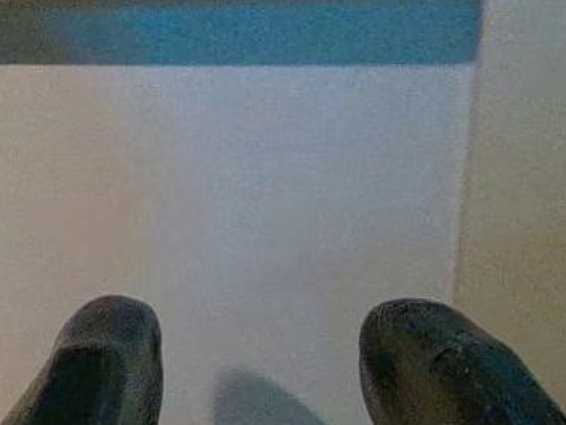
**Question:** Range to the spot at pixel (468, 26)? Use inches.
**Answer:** I'd say 9.8 in.

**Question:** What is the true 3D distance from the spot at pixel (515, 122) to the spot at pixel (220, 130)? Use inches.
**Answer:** That's roughly 5.3 in.

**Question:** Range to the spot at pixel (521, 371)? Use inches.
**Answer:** 3.0 in from the camera.

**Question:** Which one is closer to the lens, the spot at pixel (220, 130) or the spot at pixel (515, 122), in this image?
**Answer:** The spot at pixel (515, 122) is closer.

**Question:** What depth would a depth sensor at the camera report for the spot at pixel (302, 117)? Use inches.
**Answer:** Somewhere near 11.8 in.

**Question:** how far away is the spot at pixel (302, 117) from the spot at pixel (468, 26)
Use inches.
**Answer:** 3.2 in or so.

